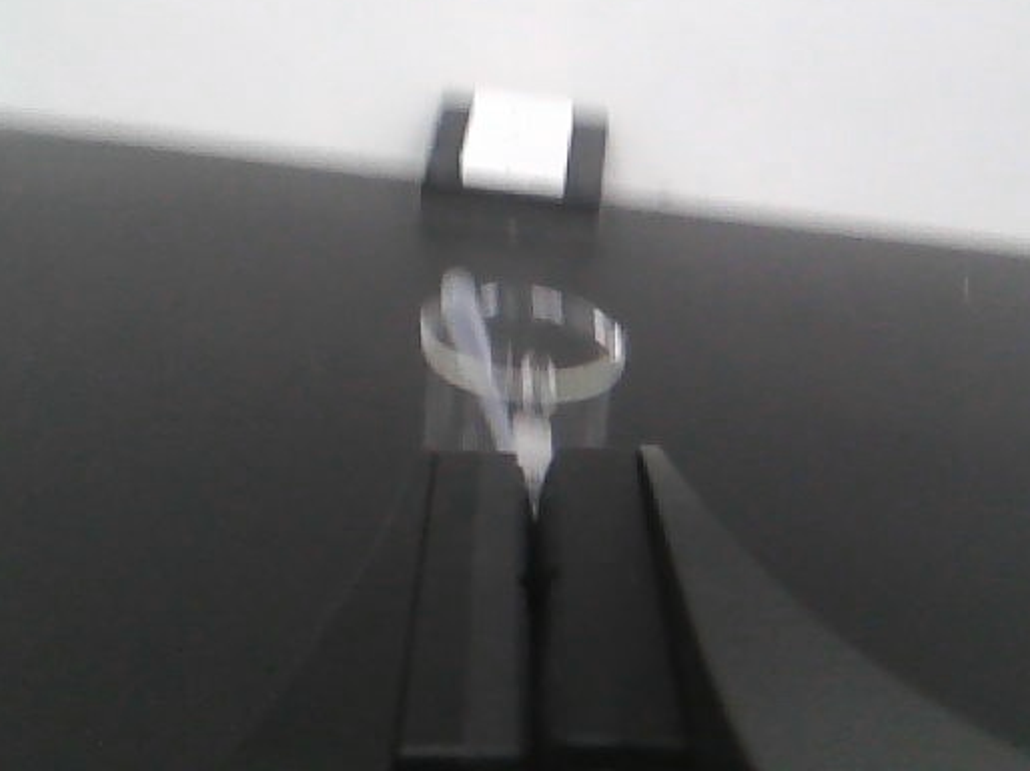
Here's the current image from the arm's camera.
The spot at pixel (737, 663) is 196 millimetres above the table.
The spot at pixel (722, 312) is 0 millimetres above the table.
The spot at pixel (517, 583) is 189 millimetres above the table.
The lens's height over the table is 248 millimetres.
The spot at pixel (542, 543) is 188 millimetres above the table.
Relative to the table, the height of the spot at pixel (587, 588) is 189 millimetres.
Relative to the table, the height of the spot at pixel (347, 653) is 189 millimetres.
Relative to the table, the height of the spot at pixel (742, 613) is 195 millimetres.
